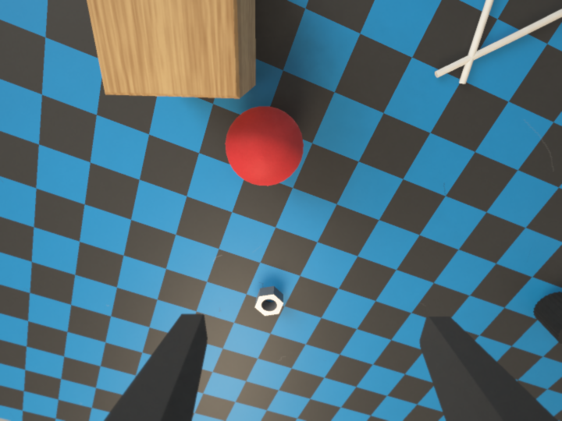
Give me the depth of the nut at [269, 306]. Report lengths in cm. Use a full sentence.

The z-distance from the camera to the nut at [269, 306] is 21.1 centimeters.

Out of the ball at [264, 146] and the block at [176, 47], which one is the farther away? Use a full sentence.

Given the ball at [264, 146] and the block at [176, 47], the farther one from the lens is the ball.

Distance of pixel [88, 401] from the lens, in cm? Use a full sentence.

The camera is separated from pixel [88, 401] by 26.4 centimeters.

Am I right that pixel [547, 40] is closer to the camera than pixel [190, 65], or not?

no

Give me the depth of pixel [226, 184]. Report lengths in cm. Use a full sentence.

Pixel [226, 184] has a depth from the camera of 17.9 centimeters.

Tell me the distance from the viewpoint to pixel [203, 167]. Report lengths in cm. Use a full sentence.

The depth of pixel [203, 167] is 17.5 centimeters.

What's the distance to pixel [101, 188] from the camera position, in cm? Use a full sentence.

In camera coordinates, pixel [101, 188] has a depth of 18.2 centimeters.

